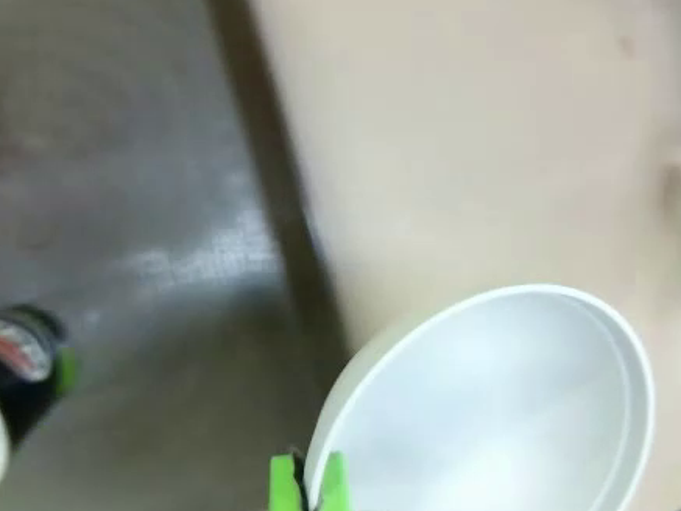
far object the spot at pixel [602, 260] vs the spot at pixel [86, 281]:
spot at pixel [602, 260]
larger camera distance the spot at pixel [606, 56] or the spot at pixel [273, 209]:
spot at pixel [606, 56]
the spot at pixel [469, 161] depth estimate (m):
0.304
the spot at pixel [92, 197] distance to camera (m):
0.250
distance from the spot at pixel [31, 251] to the spot at pixel [273, 209] (m):
0.120
depth of the spot at pixel [31, 251] (m):
0.242
the spot at pixel [606, 56] ↔ the spot at pixel [86, 281] distance (m):
0.340
